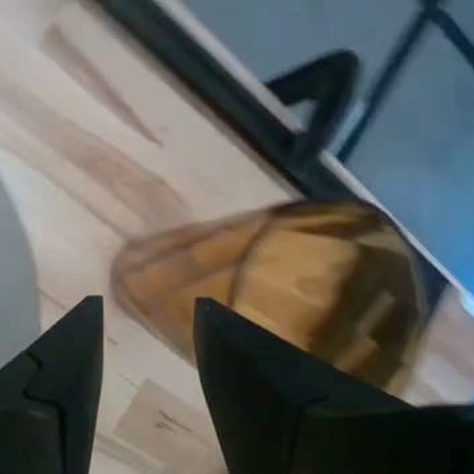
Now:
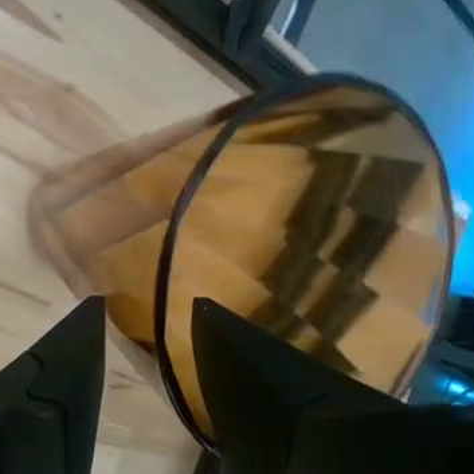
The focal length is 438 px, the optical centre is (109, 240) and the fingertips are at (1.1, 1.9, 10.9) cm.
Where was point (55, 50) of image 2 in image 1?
[157, 153]
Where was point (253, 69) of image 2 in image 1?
[307, 182]
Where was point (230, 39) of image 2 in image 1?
[292, 159]
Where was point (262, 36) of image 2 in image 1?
[318, 159]
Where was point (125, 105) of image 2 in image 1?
[201, 198]
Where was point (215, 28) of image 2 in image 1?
[280, 150]
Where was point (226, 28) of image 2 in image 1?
[290, 151]
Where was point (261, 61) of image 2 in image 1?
[315, 177]
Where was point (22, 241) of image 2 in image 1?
[106, 288]
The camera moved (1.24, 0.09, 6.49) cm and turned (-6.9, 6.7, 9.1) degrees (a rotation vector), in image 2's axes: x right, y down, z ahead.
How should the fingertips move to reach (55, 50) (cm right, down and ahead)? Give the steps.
In image 1: (157, 153)
Lens distortion: small
With the camera's turn undone = (157, 153) rotated by (6.9, -6.7, -9.1) degrees = (87, 95)
Shift in y = 95 - 50 = 45 px
Pixels from centre = 95 - 240 = -145 px
Depth = (focal length × move down - pixels from centre × move ahead) / shift = (438 × 0.09 - (-145) × 6.49) / 45 = (39.42 - (-941.05)) / 45 = 980.47 / 45 = 21.8 cm
Right of the camera = (x - centre x) × depth / focal length = (55 - 109) × 21.8 / 438 = -2.7 cm
Down from the camera = (y - centre y) × depth / focal length = (50 - 240) × 21.8 / 438 = -9.5 cm
Offset = (right, down, depth) - fingertips = (-2.7, -9.5, 21.8) - (1.1, 1.9, 10.9) = (-3.8, -11.4, 10.9) cm
Is that point where the fingertips would close? no
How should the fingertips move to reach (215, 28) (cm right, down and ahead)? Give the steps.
In image 1: (280, 150)
Lens distortion: small
With the camera's turn undone = (280, 150) rotated by (6.9, -6.7, -9.1) degrees = (208, 76)
Shift in y = 76 - 28 = 48 px
Pixels from centre = 76 - 240 = -164 px
Depth = (focal length × move down - pixels from centre × move ahead) / shift = (438 × 0.09 - (-164) × 6.49) / 48 = (39.42 - (-1064.36)) / 48 = 1103.78 / 48 = 23.0 cm
Right of the camera = (x - centre x) × depth / focal length = (215 - 109) × 23.0 / 438 = 5.6 cm
Down from the camera = (y - centre y) × depth / focal length = (28 - 240) × 23.0 / 438 = -11.1 cm
Offset = (right, down, depth) - fingertips = (5.6, -11.1, 23.0) - (1.1, 1.9, 10.9) = (4.5, -13.0, 12.1) cm
Is that point where the fingertips would close? no
